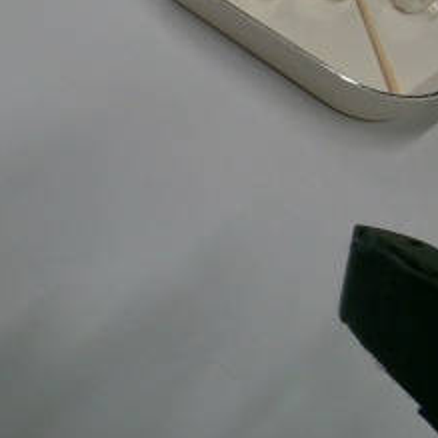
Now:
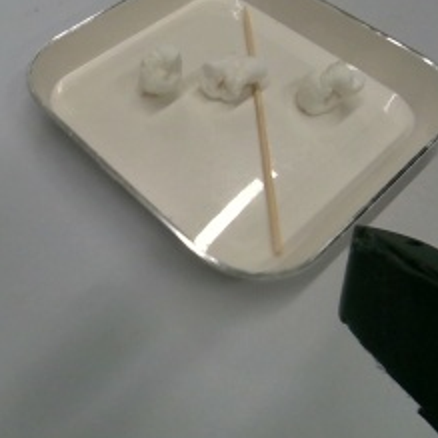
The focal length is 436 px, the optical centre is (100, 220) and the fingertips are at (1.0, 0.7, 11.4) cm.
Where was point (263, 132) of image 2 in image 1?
[367, 18]
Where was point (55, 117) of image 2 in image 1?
out of view
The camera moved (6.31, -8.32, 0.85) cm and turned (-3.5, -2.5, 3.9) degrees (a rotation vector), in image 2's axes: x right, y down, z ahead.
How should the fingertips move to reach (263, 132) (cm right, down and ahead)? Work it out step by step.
Match in image 1: (367, 18)
Lens distortion: small
Corrected for the turn = (367, 18) rotated by (3.5, 2.5, -3.9) degrees = (387, -41)
Disparity in y = -41 - 132 = -173 px
Pixels from centre = -41 - 220 = -261 px
Depth = (focal length * move down - pixels from centre * move ahead) / disparity = (436 * (-8.32) - (-261) * 0.85) / (-173) = (-3627.52 - (-221.85)) / (-173) = -3405.67 / (-173) = 19.7 cm
Right of the camera = (x - centre x) * depth / focal length = (263 - 100) * 19.7 / 436 = 7.4 cm
Down from the camera = (y - centre y) * depth / focal length = (132 - 220) * 19.7 / 436 = -4.0 cm
Offset = (right, down, depth) - fingertips = (7.4, -4.0, 19.7) - (1.0, 0.7, 11.4) = (6.4, -4.7, 8.3) cm
Would closing now pinch that exact spot? no
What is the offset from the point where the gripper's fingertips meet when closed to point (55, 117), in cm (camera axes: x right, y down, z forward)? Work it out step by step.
Match in image 1: out of view, so can't triangulate
Depth by eye ≈ 18.2 cm
Right of the camera = (x - centre x) * depth / focal length = (55 - 100) * 18.2 / 436 = -1.9 cm
Down from the camera = (y - centre y) * depth / focal length = (117 - 220) * 18.2 / 436 = -4.3 cm
Offset = (right, down, depth) - fingertips = (-1.9, -4.3, 18.2) - (1.0, 0.7, 11.4) = (-2.9, -5.0, 6.8) cm
Would closing now pinch that exact spot? no
